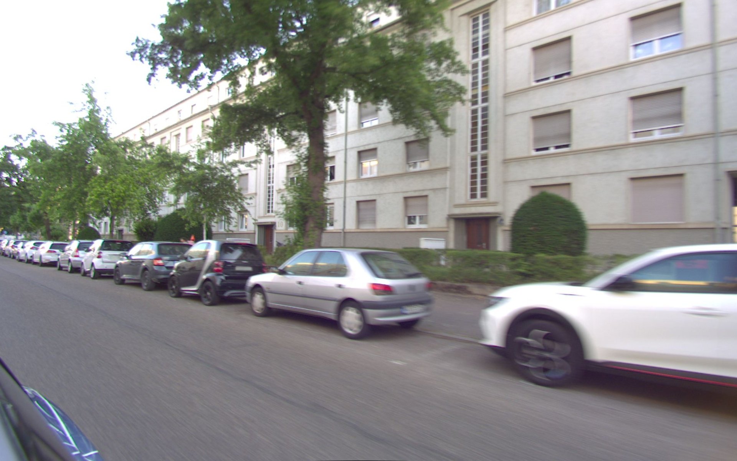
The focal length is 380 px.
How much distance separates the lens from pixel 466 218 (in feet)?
62.3

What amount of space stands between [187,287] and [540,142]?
49.0 ft

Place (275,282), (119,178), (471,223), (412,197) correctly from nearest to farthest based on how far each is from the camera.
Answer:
1. (275,282)
2. (471,223)
3. (412,197)
4. (119,178)

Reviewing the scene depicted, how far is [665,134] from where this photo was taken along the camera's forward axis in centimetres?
1383

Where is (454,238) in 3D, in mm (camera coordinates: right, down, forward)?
(4564, 441, 19114)

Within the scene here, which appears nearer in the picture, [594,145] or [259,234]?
[594,145]

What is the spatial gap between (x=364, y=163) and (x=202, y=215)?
9.94 meters

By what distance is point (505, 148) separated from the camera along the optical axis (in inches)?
688

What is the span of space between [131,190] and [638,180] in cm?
2950

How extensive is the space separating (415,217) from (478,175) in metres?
4.21

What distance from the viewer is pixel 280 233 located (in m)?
28.4

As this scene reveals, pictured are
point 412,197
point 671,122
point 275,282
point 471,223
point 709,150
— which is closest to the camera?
point 275,282

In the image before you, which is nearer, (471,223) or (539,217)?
(539,217)

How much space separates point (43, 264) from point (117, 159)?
9625mm

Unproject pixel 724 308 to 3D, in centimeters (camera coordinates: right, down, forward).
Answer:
(300, 64, 318)

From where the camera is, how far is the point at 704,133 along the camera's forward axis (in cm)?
1288

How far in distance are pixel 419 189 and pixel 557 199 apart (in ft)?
33.1

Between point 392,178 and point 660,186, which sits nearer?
point 660,186

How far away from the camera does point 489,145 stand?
59.6 ft

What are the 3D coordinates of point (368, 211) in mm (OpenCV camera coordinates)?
(360, -1055, 23058)

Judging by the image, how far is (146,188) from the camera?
31.7 meters

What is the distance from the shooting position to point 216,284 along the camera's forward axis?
28.5ft

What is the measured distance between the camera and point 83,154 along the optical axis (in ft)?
89.0
